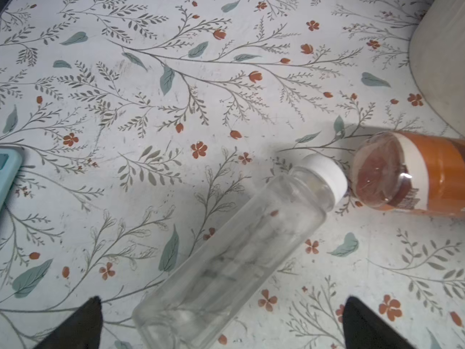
**Measured horizontally, which is nearer the left border of the photo: the white cap at column 325, row 168 or the orange-labelled bottle at column 435, row 175?**
the white cap

**If someone meant to list the white cap at column 325, row 168 and the orange-labelled bottle at column 435, row 175 from left to right but mistakenly went right to left, which would they name first, the orange-labelled bottle at column 435, row 175 or the white cap at column 325, row 168?**
the orange-labelled bottle

